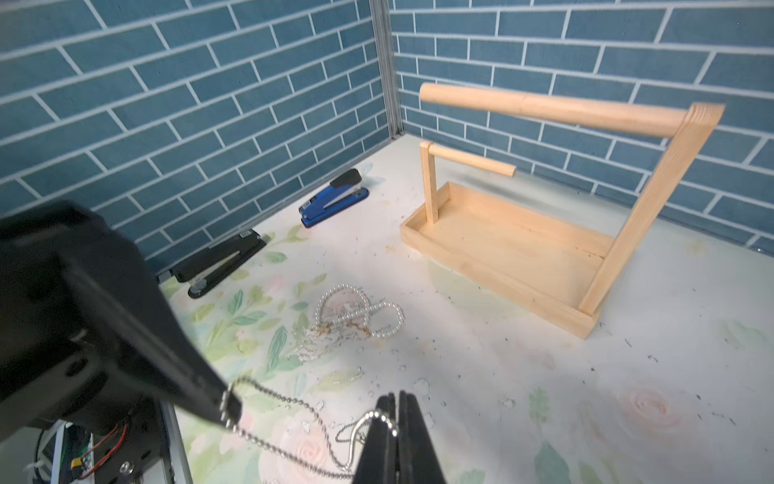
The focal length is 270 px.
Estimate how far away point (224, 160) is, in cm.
59.2
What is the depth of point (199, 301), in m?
0.48
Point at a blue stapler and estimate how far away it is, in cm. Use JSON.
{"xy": [342, 194], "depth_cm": 58.6}
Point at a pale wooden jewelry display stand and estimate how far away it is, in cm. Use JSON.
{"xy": [546, 263], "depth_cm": 43.2}
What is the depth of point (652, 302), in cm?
36.6
